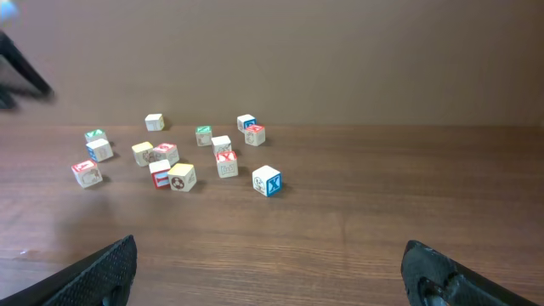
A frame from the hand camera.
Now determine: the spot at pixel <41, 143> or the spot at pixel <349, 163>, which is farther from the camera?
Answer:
the spot at pixel <41, 143>
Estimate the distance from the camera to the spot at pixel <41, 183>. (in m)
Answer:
0.456 metres
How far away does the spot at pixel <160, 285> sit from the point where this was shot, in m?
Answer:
0.280 metres
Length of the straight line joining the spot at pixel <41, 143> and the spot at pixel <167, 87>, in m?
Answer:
0.299 metres
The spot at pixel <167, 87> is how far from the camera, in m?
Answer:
0.613 metres
